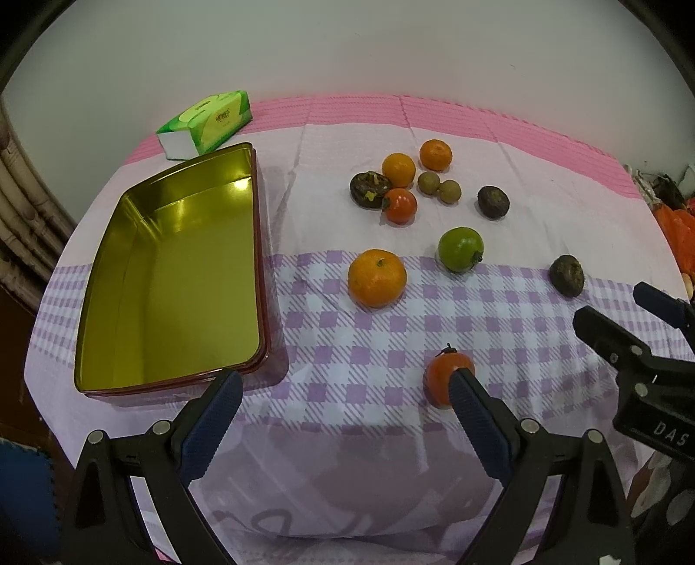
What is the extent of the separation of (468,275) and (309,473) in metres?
0.192

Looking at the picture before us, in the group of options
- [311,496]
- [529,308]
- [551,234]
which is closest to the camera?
[311,496]

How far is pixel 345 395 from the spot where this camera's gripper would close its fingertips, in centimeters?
4.5

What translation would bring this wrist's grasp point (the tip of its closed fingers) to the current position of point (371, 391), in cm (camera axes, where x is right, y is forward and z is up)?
(1.7, 3.5, -2.7)

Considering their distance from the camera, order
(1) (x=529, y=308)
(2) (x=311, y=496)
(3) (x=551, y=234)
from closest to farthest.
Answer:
1. (2) (x=311, y=496)
2. (1) (x=529, y=308)
3. (3) (x=551, y=234)

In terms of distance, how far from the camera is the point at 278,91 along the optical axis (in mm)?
396

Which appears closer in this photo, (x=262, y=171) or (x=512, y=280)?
(x=512, y=280)

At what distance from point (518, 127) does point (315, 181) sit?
0.425 meters

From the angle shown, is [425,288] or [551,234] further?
[551,234]

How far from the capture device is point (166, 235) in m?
0.240

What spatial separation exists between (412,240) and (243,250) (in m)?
0.150

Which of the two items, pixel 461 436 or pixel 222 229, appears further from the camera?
pixel 222 229

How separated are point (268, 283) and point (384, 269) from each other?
0.255ft

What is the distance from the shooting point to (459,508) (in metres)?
0.124

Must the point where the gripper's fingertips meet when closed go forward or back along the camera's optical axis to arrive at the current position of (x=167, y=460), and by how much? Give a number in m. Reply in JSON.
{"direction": "back", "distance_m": 0.081}

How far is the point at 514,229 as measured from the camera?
0.234 meters

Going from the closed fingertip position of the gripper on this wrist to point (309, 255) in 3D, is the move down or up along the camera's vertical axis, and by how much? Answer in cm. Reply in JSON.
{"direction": "up", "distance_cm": 6.8}

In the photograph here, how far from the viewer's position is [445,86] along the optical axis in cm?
36.5

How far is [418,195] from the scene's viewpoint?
25.5 centimetres

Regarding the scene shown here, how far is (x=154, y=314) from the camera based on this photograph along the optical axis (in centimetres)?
19.6

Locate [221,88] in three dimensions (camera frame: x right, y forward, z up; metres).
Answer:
(-0.251, 0.373, 0.418)

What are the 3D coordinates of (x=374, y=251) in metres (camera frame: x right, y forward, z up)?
(0.020, 0.184, 0.031)

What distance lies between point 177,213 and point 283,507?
0.305m

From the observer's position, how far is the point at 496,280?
205 millimetres

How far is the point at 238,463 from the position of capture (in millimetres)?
142

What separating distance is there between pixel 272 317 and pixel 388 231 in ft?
0.425

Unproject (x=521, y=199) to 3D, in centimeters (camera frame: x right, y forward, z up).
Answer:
(21.1, 25.7, 11.7)
